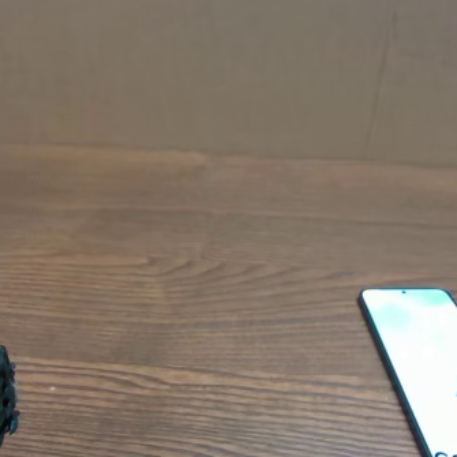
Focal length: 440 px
Along the approach vector, what's the offset from the TCP to the phone in inches?
7.1 in
The gripper needs to line up with the phone; what side-to-side move does that take in inches?
5.7 in right
